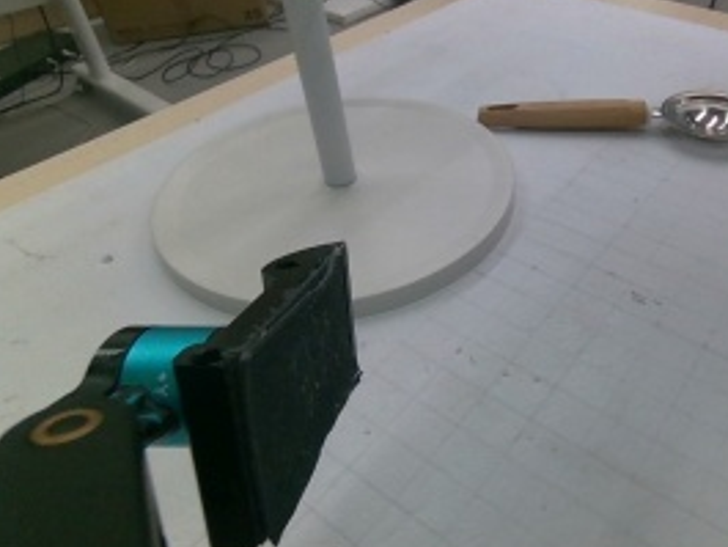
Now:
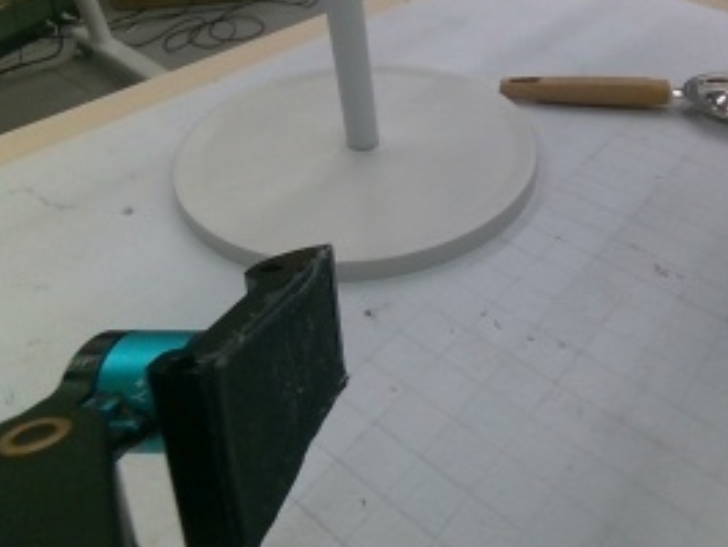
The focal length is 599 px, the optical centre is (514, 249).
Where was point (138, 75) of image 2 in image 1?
[138, 109]
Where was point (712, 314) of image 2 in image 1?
[690, 341]
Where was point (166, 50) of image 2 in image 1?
[165, 82]
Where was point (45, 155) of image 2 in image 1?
[27, 205]
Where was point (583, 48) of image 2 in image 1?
[563, 70]
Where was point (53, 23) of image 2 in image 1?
[54, 60]
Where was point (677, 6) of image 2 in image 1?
[657, 23]
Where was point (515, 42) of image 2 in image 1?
[494, 68]
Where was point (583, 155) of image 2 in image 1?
[561, 181]
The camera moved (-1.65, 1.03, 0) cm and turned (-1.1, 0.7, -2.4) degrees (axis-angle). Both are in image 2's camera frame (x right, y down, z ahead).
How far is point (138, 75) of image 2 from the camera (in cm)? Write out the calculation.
In image 1: (138, 109)
Lens distortion: small
With the camera's turn undone = (138, 109) rotated by (1.1, -0.7, 2.4) degrees = (132, 80)
Shift in x = 132 − 138 = -6 px, too small to triangulate
Depth ≈ 155.4 cm
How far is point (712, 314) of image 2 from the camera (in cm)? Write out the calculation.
In image 1: (690, 341)
Lens distortion: small
With the camera's turn undone = (690, 341) rotated by (1.1, -0.7, 2.4) degrees = (678, 336)
Shift in x = 678 − 712 = -34 px
Pixels from centre = 678 − 514 = 164 px
Depth = (focal length × move right − pixels from centre × move ahead) / shift = (599 × (-1.65) − 164 × 0) / (-34) = (-988.35 − 0) / (-34) = -988.35 / (-34) = 29.1 cm
